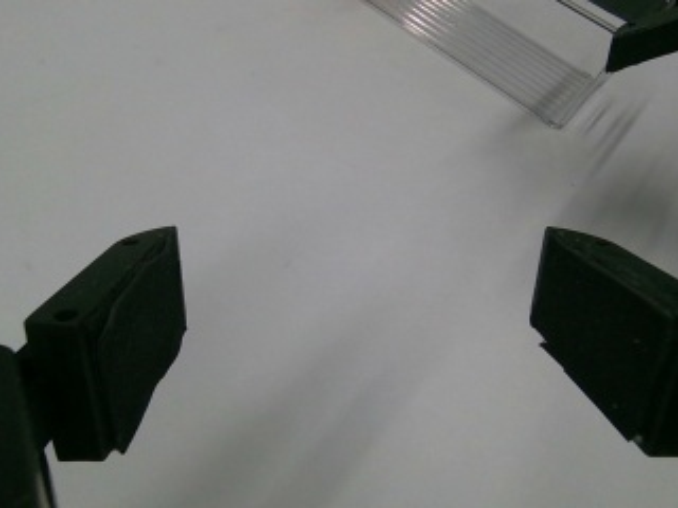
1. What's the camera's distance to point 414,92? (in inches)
13 inches
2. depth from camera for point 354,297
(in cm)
22 centimetres
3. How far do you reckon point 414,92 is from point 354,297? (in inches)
7 inches
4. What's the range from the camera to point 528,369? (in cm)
22 centimetres
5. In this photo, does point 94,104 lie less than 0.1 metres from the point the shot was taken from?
Nope
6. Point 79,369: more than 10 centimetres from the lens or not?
Nope
